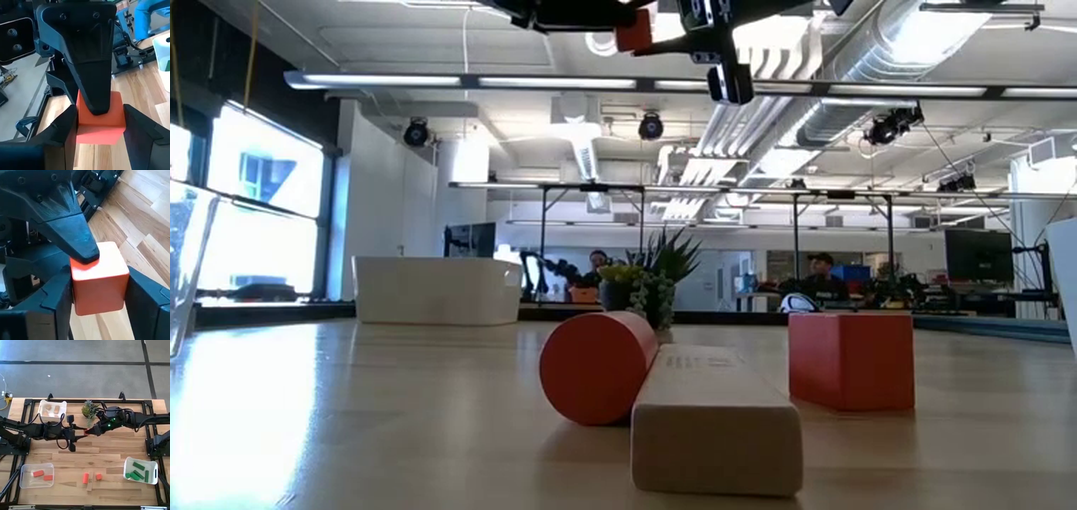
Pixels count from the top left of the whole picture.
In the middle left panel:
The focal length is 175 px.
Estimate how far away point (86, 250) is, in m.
0.10
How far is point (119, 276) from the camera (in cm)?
8.7
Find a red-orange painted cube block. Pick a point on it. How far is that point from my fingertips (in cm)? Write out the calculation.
Where the fingertips would meet: at (97, 272), depth ≈ 10.9 cm
Red-orange painted cube block: at (99, 278), depth ≈ 8.7 cm
Ahead = object depth - fingertip depth = 8.7 - 10.9 = -2.2 cm
Right of the fingertips ≈ -0.1 cm
Down from the fingertips ≈ -0.1 cm
Total distance = √(ahead² + right² + down²) = √((-2.2)² + (-0.1)² + (-0.1)²) = 2.2 cm
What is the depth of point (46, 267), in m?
0.13
